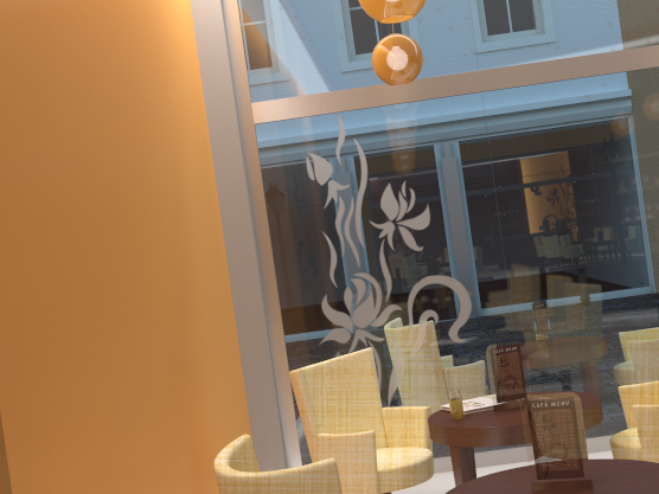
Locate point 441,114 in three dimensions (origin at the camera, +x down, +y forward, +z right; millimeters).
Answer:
(-889, 7025, 752)

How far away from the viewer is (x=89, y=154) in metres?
4.28

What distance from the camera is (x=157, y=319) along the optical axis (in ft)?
16.4

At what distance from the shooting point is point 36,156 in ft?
12.0

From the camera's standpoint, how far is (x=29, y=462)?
3.21m

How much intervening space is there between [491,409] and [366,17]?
2995mm

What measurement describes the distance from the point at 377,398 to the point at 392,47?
1985 millimetres

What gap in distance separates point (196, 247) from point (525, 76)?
8.25ft

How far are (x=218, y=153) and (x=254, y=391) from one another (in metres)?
1.61

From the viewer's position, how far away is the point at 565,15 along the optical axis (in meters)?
6.95

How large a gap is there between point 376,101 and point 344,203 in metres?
0.72

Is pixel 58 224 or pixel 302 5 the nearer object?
pixel 58 224

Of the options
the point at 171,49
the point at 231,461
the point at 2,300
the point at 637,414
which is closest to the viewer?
the point at 2,300

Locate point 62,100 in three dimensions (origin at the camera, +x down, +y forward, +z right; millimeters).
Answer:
(-555, 4030, -1008)

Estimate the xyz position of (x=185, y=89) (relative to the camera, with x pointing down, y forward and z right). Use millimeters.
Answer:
(-961, 6469, -875)

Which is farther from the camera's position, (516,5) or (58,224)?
(516,5)

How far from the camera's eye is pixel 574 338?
6.97 m

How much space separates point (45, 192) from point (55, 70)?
560 mm

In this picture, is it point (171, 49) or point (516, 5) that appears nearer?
point (171, 49)

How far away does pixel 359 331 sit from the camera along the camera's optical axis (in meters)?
7.08

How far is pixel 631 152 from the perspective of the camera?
273 inches

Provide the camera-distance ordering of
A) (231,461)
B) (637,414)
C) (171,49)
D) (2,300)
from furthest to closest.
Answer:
(171,49)
(637,414)
(231,461)
(2,300)

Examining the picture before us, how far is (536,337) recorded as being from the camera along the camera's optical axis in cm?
699
